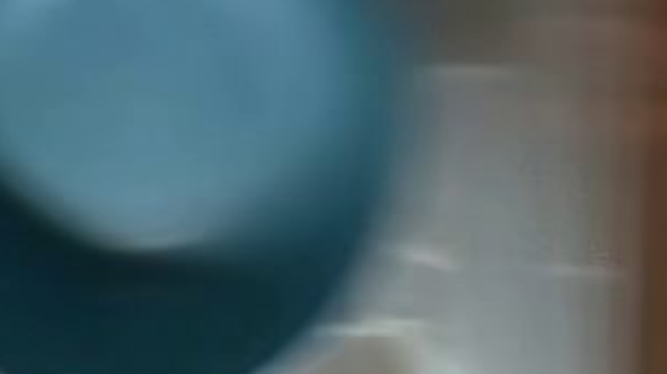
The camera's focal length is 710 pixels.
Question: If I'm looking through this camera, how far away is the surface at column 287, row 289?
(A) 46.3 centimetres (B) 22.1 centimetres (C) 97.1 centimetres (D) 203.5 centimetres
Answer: (B)

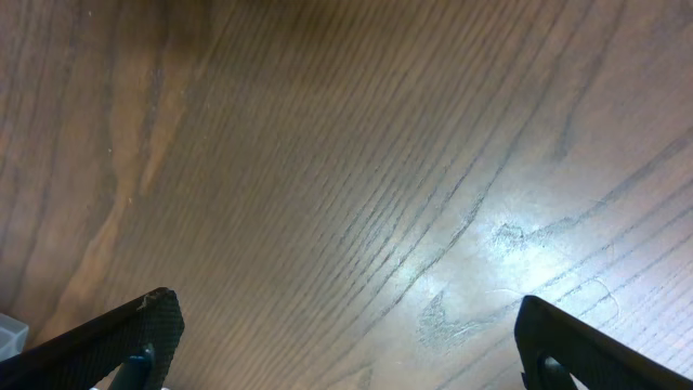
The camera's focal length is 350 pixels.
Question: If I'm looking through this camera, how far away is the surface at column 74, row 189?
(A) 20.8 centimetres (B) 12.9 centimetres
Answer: (A)

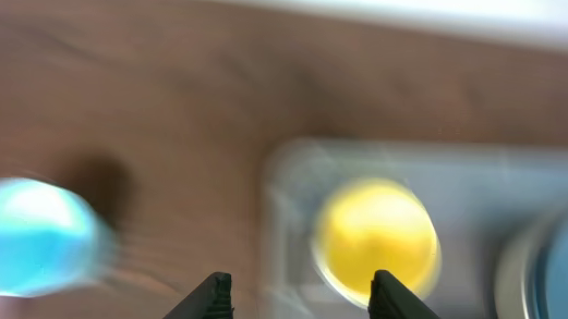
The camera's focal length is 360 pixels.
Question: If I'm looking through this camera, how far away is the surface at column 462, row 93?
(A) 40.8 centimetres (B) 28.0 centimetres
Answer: (A)

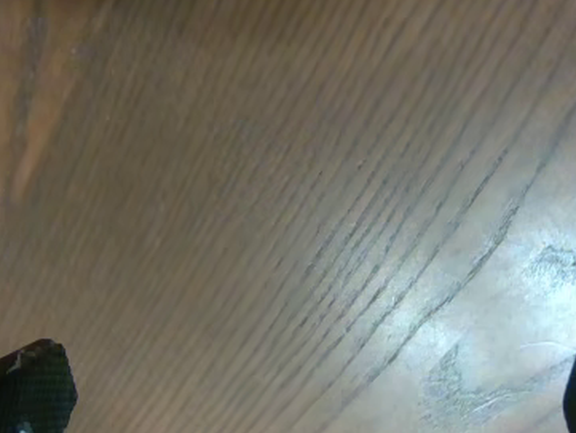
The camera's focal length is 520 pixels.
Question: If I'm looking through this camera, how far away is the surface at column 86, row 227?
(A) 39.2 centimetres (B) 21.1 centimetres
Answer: (B)

